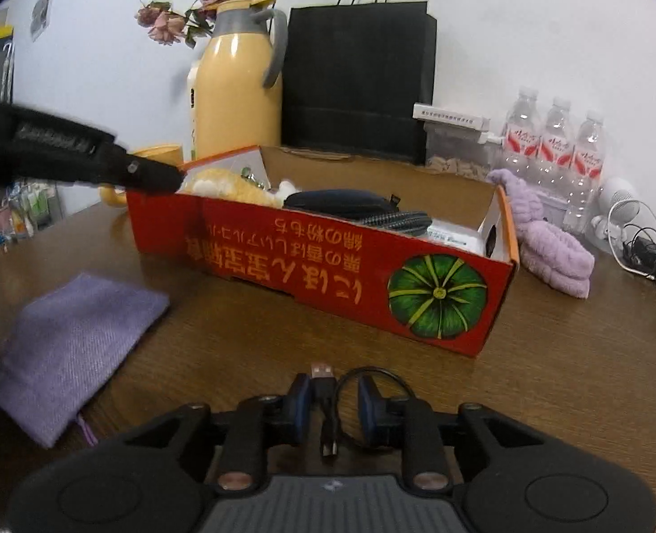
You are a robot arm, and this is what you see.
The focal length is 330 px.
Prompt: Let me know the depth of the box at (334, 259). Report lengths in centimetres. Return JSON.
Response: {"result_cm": 20}

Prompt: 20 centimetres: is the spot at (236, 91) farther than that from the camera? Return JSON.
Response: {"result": true}

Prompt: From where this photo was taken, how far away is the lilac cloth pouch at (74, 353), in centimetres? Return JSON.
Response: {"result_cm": 16}

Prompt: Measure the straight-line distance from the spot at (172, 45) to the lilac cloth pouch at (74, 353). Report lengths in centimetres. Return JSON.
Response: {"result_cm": 91}

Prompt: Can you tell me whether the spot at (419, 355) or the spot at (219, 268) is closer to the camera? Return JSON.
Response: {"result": "spot at (419, 355)"}

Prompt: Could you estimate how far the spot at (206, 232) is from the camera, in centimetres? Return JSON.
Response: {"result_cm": 24}

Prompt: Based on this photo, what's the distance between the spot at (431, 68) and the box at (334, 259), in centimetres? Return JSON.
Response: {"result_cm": 44}

